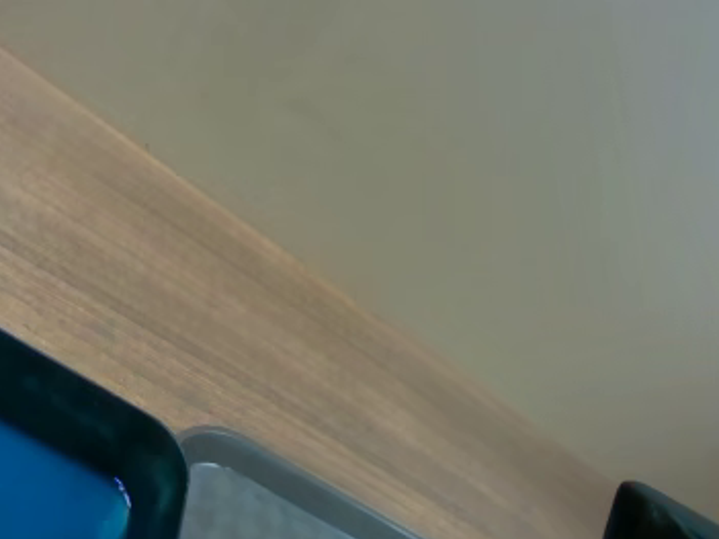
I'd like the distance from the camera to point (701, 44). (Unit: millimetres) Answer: Around 575 mm.
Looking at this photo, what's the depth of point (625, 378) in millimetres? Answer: It's roughly 751 mm from the lens.
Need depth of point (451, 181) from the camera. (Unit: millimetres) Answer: Roughly 620 mm.
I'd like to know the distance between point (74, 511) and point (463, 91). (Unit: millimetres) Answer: Close to 453 mm.
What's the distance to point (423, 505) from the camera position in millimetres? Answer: It's roughly 478 mm from the lens.
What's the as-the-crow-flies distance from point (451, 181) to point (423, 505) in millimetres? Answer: 288 mm
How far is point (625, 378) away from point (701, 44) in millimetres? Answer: Roughly 347 mm in a straight line.
